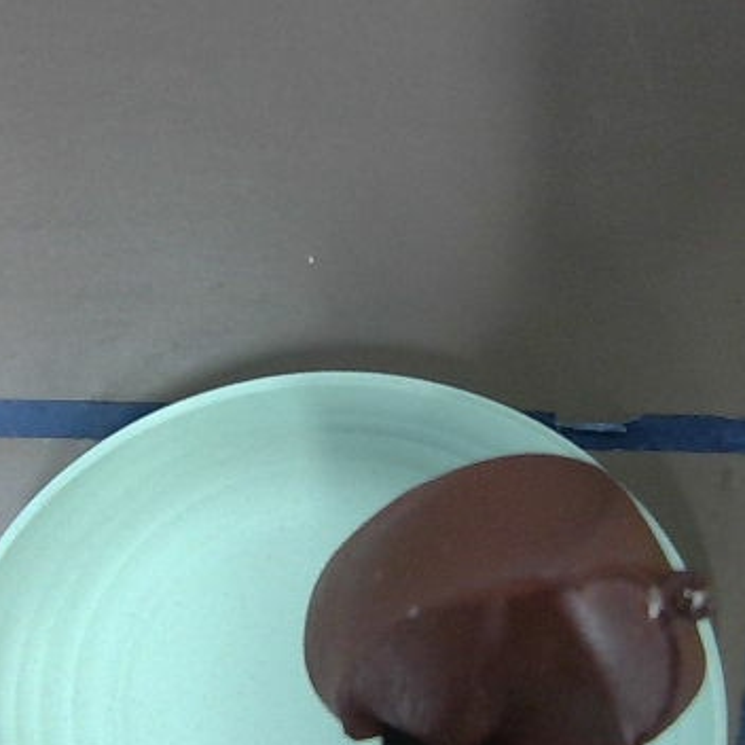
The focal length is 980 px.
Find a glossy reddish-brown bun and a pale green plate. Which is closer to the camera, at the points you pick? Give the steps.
Glossy reddish-brown bun: at (509, 612), depth ≈ 13.2 cm
Pale green plate: at (136, 729), depth ≈ 27.0 cm
Compare the depths: 13.2 < 27.0
Closer to the camera: glossy reddish-brown bun
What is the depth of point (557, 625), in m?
0.13
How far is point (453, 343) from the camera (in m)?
0.26
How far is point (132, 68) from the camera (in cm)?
24.0
